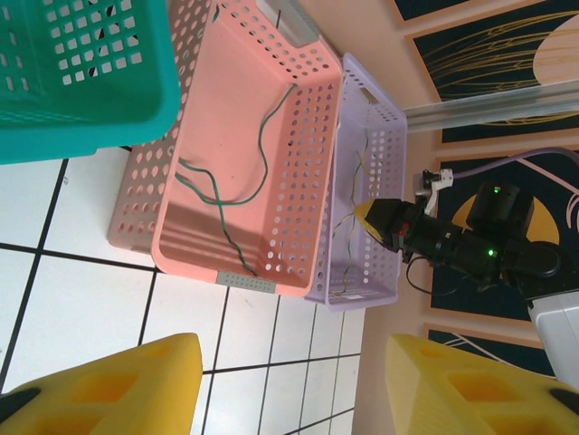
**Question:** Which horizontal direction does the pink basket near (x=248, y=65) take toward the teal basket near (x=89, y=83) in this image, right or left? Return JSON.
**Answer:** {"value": "left"}

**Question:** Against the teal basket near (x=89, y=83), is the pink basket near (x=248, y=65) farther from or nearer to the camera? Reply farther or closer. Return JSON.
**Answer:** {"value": "farther"}

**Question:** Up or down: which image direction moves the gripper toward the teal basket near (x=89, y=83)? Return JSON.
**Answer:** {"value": "up"}

